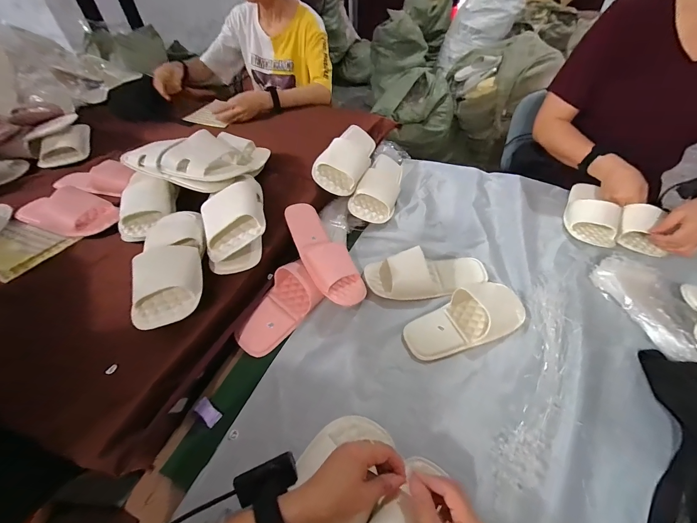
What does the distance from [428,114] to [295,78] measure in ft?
3.07

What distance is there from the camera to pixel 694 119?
0.70 meters

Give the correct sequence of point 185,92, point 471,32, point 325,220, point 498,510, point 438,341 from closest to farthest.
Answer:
point 498,510
point 438,341
point 325,220
point 185,92
point 471,32

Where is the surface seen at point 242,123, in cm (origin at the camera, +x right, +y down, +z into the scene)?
(-31.2, -40.9, 91.4)

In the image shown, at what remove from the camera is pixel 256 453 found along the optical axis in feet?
1.47

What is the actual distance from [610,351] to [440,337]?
27.1 cm

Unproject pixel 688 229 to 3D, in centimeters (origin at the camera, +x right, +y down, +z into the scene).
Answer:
(67.2, -6.3, 60.9)

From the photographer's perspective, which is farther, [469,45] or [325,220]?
[469,45]

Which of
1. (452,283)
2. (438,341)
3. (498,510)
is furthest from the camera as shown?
(452,283)

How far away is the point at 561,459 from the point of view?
403 millimetres

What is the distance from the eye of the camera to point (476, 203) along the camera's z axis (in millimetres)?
769

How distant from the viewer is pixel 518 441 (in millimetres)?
418

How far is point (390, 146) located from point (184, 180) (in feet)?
1.81

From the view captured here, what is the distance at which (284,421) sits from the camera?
0.47 meters

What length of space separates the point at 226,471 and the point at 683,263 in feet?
3.02

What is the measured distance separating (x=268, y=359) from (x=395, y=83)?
1.90m

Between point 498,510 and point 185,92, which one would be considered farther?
point 185,92

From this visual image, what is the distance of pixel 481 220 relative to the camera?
723mm

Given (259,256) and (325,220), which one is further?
(325,220)

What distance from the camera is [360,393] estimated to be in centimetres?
49.6

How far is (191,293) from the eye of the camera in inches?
17.99

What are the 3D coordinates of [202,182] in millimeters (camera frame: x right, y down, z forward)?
(-282, -153, 595)

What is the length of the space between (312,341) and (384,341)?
0.410 feet
